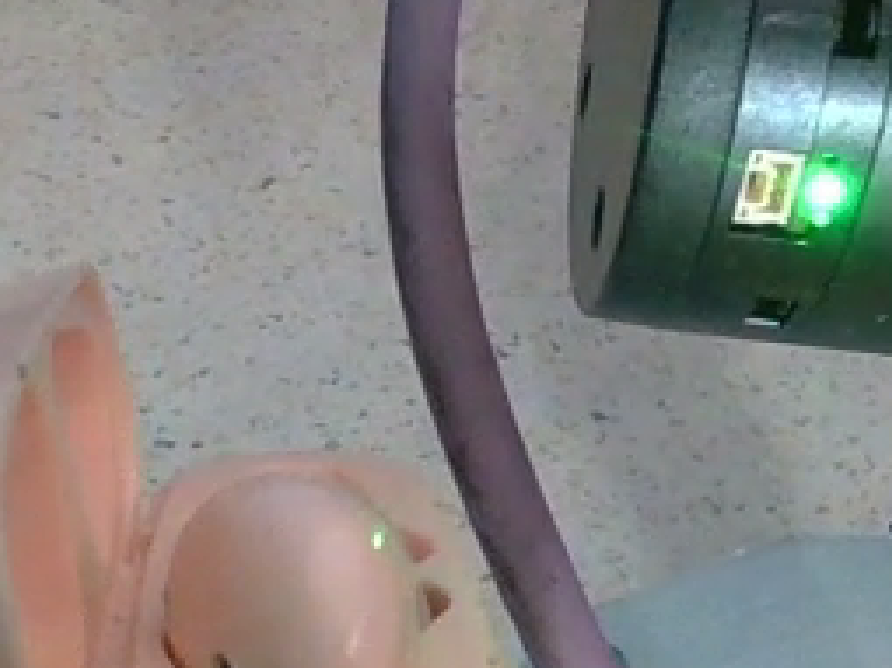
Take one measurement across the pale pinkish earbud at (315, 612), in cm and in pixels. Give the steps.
Physical size ≈ 1.2 cm
Endpoints: (166, 612), (421, 612)
Size in pixels = 421 - 166 = 255 px
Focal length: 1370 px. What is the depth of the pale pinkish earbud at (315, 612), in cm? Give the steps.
Depth = focal length · physical size / size in pixels = 1370 · 1.2 / 255 = 6.4 cm
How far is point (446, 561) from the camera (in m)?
0.079
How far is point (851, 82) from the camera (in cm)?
10.7
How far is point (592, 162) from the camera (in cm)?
13.6
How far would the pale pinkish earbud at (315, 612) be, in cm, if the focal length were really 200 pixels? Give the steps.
Depth = focal length · physical size / size in pixels = 200 · 1.2 / 255 = 0.9 cm
